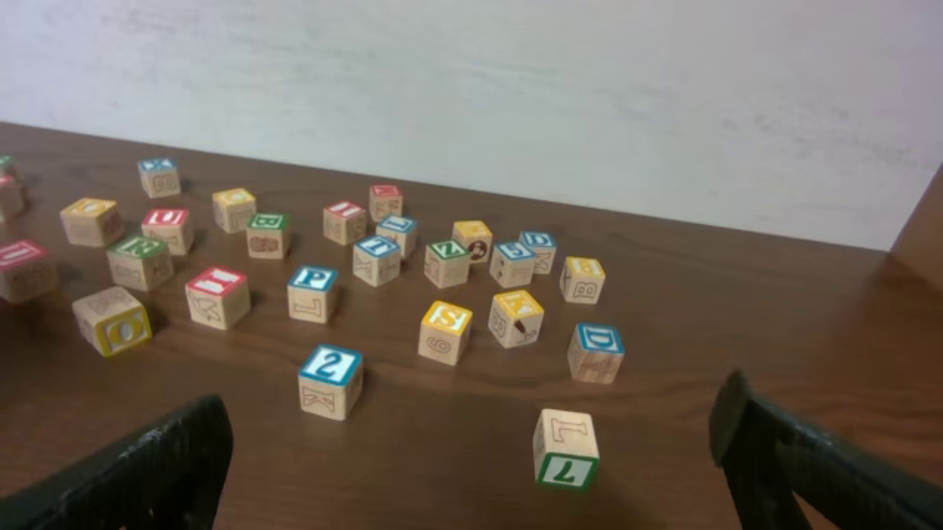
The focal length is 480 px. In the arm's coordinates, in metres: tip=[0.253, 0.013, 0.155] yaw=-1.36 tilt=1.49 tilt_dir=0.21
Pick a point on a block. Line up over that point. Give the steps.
Block: at (332, 370)
Spot straight below the gripper: below the picture
Error right in the picture ≈ -0.068 m
Error up in the picture ≈ 0.150 m
Picture right, in the arm's axes = (cos(yaw), sin(yaw)) = (cos(-1.36), sin(-1.36)) = (0.209, -0.978)
Picture up, in the arm's axes = (-sin(yaw), cos(yaw)) = (0.978, 0.209)
Move = error right · picture right + error up · picture up = -0.068 · (0.209, -0.978) + 0.150 · (0.978, 0.209) = (0.132, 0.098) m
New position = tip + move = (0.253, 0.013) + (0.132, 0.098) = (0.385, 0.111) m
Length of the move = √(0.132² + 0.098²) = 0.164 m
Already lined up (within 0.02 m)? 0.164 ≥ 0.02, so no
